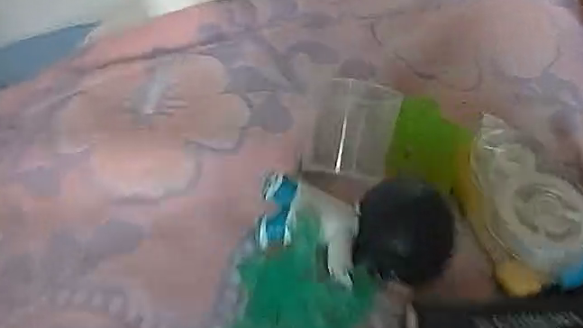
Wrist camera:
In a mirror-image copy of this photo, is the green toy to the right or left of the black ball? right
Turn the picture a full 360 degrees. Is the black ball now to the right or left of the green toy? right
